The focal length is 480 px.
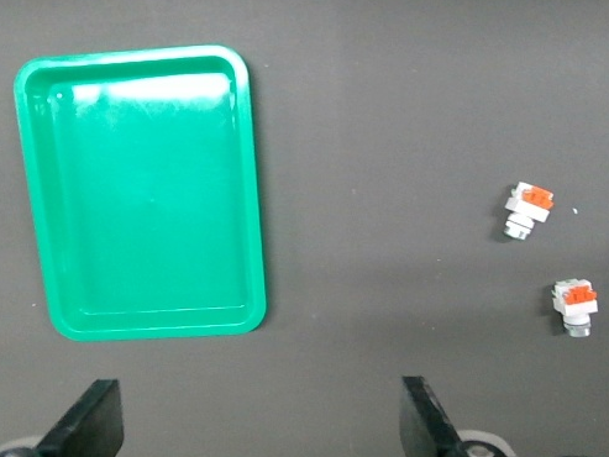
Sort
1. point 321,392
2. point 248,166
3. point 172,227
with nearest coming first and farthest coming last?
point 248,166
point 172,227
point 321,392

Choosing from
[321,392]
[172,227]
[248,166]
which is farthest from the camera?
[321,392]

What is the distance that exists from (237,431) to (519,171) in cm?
48.1

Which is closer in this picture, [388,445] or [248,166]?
[248,166]

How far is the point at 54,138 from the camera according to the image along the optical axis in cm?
56.0

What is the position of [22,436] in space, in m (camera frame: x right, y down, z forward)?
(-0.381, 0.282, 0.632)

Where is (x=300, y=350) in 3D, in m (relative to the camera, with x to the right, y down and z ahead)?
(-0.005, 0.154, 0.605)

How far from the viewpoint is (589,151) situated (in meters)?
0.558

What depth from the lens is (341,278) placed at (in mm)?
588

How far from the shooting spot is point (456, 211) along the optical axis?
0.572m

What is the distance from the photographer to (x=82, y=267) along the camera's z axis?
1.927 feet

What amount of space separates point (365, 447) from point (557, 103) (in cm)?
48.6

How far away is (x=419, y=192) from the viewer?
1.863ft

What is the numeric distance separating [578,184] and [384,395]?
0.348 meters

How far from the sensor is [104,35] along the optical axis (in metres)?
0.539

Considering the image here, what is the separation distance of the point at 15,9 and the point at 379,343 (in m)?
0.584

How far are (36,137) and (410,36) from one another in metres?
0.442

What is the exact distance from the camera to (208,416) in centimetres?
62.3

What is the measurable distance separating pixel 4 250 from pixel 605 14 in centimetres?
75.6

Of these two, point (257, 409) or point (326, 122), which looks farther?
point (257, 409)

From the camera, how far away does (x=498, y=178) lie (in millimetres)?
564

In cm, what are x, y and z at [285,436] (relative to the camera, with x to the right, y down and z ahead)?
(-2.5, 27.4, 62.7)

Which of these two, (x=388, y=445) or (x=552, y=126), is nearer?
(x=552, y=126)
